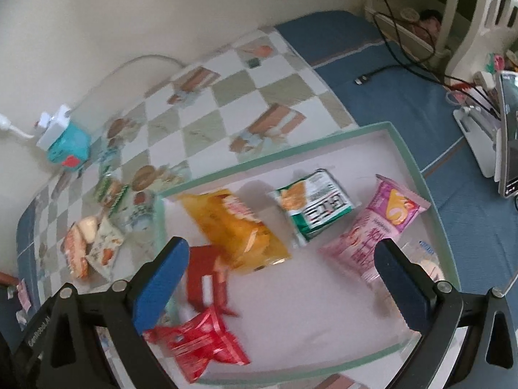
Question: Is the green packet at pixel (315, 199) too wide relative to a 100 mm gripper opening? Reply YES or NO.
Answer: NO.

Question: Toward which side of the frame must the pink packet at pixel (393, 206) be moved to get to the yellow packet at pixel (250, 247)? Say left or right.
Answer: Left.

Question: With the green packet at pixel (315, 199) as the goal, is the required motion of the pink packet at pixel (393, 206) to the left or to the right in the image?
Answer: Left.

